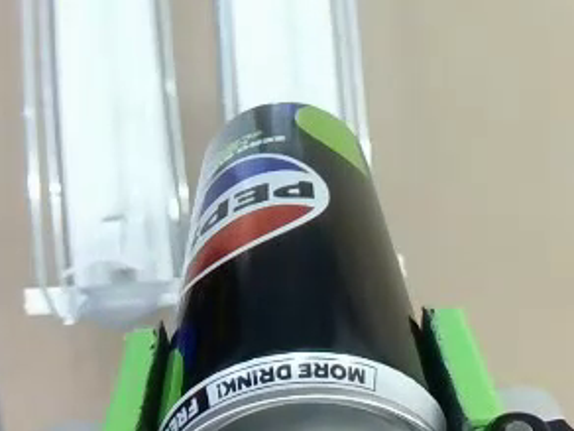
point column 28, row 182 distance from the slim black Pepsi can @ column 278, row 260: 35.4 cm.
camera-nearest of point column 238, row 325 and point column 203, row 14: Point column 238, row 325.
point column 457, row 8 camera depth: 46.1 cm.
the slim black Pepsi can @ column 278, row 260 or point column 2, row 359 farther away: Point column 2, row 359.
point column 327, row 235 camera depth: 14.7 cm.
point column 166, row 243 z distance from camera: 45.2 cm.
line length point column 2, row 359 to point column 203, row 14: 27.0 cm.
